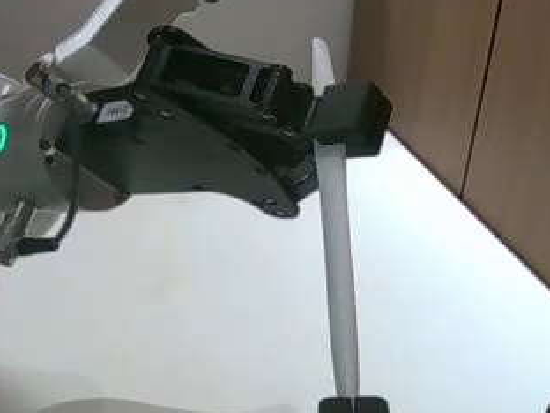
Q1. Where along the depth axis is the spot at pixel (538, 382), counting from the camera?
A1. 53.6cm

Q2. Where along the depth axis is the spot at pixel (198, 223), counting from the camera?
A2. 72.2cm

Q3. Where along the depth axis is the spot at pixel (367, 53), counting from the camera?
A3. 100.7cm

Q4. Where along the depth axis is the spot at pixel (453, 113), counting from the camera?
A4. 79.1cm

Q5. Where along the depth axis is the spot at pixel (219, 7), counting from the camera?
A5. 98.4cm

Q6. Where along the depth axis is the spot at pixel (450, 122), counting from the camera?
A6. 80.3cm

